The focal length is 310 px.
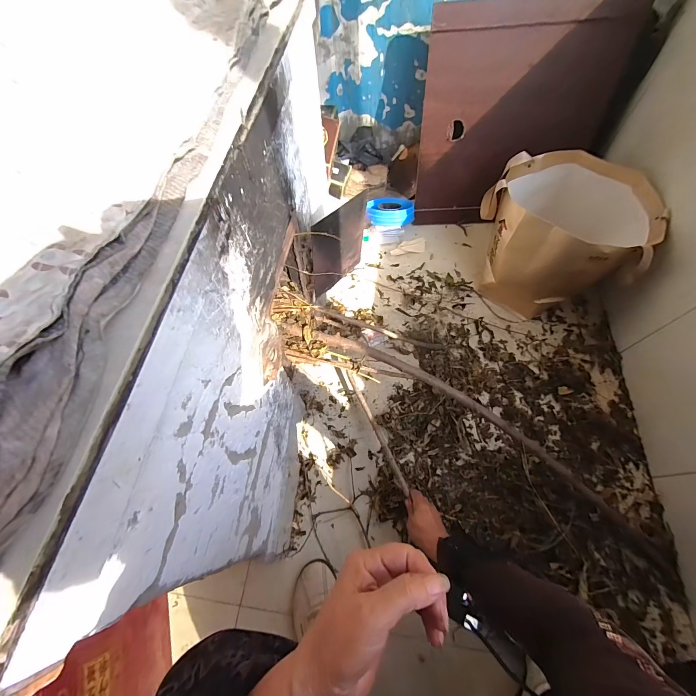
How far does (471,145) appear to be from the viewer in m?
0.93

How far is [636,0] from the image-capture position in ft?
2.37

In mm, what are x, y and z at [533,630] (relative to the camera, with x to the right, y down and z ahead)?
(212, 322, 358)

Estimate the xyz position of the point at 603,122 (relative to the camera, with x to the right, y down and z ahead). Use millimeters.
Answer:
(724, -641, 892)

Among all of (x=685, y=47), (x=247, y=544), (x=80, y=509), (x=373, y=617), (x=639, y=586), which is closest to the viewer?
(x=80, y=509)

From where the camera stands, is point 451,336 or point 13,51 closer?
point 13,51

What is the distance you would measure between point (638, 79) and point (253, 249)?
3.728 feet

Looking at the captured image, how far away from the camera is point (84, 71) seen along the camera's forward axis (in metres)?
0.28

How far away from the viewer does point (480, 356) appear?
83.8 centimetres

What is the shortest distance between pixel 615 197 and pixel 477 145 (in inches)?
15.30

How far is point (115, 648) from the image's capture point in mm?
488

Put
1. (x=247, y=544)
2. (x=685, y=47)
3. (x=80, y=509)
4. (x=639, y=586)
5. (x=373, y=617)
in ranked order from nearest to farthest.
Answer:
(x=80, y=509) → (x=373, y=617) → (x=247, y=544) → (x=639, y=586) → (x=685, y=47)

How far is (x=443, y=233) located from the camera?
1061 millimetres

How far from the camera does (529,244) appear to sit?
2.492 ft

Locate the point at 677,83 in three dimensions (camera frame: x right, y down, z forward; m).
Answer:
(0.774, -0.622, 0.738)

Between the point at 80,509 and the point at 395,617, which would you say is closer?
the point at 80,509

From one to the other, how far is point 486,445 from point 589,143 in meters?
0.94

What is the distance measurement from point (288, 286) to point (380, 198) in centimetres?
59.0

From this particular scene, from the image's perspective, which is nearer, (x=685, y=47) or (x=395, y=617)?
(x=395, y=617)

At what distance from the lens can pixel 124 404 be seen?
0.20 meters

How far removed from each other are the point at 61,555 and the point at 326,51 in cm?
121.2

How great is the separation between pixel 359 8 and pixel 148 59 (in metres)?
0.80

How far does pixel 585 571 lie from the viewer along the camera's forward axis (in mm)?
599
